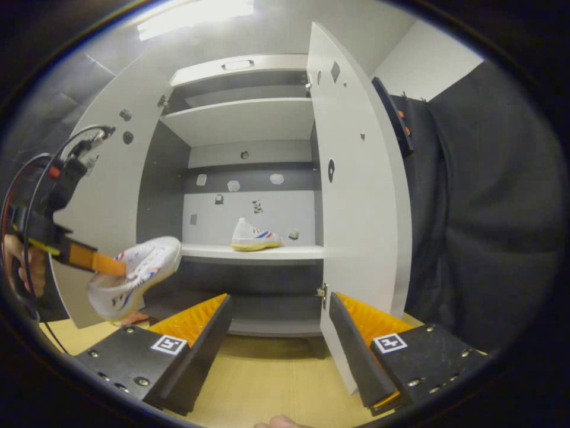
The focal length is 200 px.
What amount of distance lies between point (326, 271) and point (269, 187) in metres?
0.436

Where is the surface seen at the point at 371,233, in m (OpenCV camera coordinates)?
(0.081, 0.021, 0.164)

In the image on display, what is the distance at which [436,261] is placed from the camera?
77.6 centimetres

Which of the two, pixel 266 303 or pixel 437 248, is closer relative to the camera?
pixel 266 303

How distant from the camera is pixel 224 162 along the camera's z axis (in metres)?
0.696

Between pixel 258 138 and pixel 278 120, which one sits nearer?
pixel 278 120

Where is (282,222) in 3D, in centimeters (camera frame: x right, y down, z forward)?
(-0.9, 3.4, 66.4)

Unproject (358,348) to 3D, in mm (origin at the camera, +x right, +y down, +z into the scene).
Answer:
(39, 78, 69)

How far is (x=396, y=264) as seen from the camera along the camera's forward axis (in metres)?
0.117

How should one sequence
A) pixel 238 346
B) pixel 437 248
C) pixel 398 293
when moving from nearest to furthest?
pixel 398 293
pixel 238 346
pixel 437 248

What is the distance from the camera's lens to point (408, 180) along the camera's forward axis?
0.799 metres

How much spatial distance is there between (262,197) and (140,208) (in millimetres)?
414

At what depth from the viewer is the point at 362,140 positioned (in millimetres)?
171

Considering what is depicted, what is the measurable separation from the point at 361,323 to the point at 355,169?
0.174 meters

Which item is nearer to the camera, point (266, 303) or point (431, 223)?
point (266, 303)

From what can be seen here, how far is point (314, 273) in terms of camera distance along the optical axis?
0.637 meters

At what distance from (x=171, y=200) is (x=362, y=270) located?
64.6cm

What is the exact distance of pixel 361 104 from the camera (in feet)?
0.509

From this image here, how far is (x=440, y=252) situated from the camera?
2.534ft

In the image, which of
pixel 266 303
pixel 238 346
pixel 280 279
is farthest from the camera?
pixel 280 279

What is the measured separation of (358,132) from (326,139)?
0.158 meters

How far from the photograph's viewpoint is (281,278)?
0.640 metres

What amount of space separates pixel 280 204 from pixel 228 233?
223 mm
